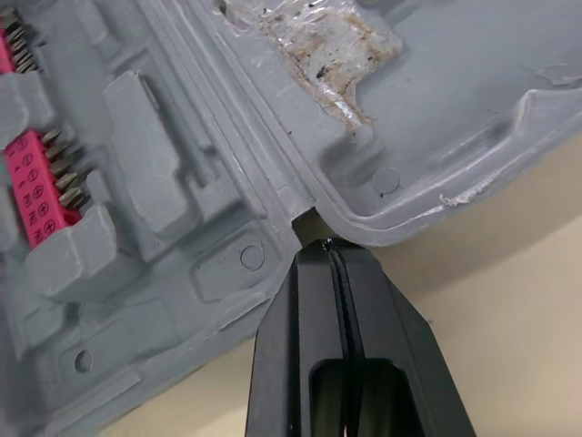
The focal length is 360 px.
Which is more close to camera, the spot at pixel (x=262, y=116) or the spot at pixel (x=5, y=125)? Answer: The spot at pixel (x=262, y=116)
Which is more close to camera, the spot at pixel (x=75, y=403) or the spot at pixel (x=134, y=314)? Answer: The spot at pixel (x=75, y=403)
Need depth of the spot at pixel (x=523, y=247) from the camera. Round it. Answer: 11 centimeters
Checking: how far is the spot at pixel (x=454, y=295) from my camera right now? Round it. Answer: 11 centimeters
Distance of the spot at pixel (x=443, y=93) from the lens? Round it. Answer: 11 centimeters
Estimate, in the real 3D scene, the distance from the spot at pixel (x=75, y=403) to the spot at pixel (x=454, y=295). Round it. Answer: 12 centimeters
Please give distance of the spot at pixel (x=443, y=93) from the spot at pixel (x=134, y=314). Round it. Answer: 12 centimeters
